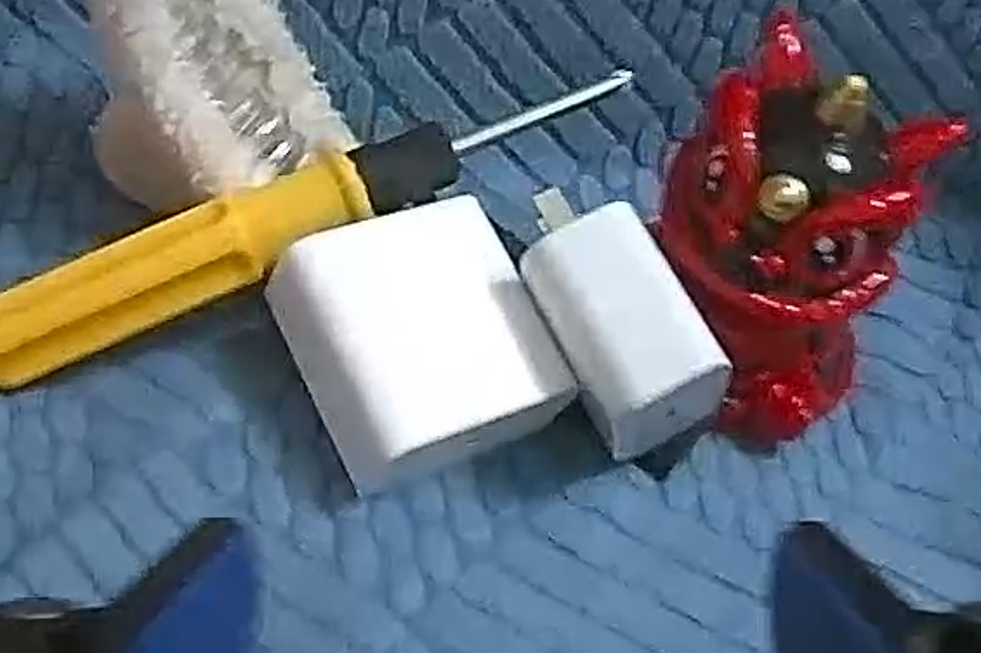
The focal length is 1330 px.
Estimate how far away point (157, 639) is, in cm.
11.0
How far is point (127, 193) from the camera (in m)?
0.303
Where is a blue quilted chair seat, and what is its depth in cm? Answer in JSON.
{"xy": [454, 582], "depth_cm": 27.5}
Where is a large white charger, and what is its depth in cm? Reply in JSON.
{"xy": [419, 342], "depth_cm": 27.8}
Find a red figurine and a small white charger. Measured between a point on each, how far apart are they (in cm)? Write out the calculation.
Red figurine: at (792, 252), depth ≈ 28.7 cm
Small white charger: at (631, 325), depth ≈ 27.6 cm
Difference in the image plane ≈ 4.0 cm
Depth difference = 28.7 − 27.6 = 1.1 cm
Straight-line distance = √(difference in the image plane² + depth difference²) = √(4.0² + 1.1²) = 4.1 cm
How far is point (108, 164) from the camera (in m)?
0.299
